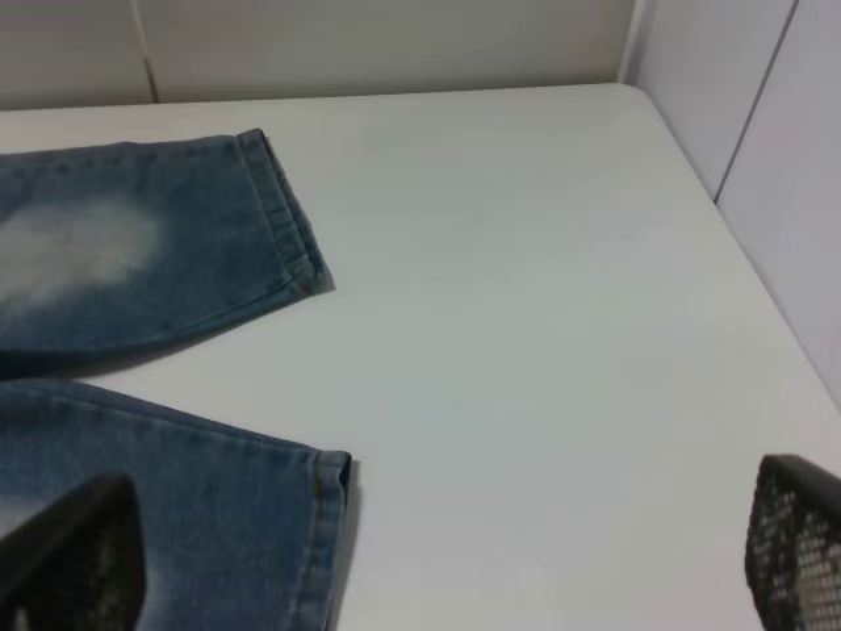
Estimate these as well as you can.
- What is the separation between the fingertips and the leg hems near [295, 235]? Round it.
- 44cm
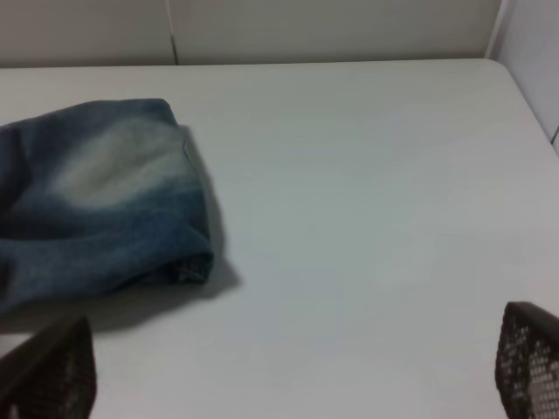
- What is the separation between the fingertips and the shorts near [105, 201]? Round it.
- 38cm
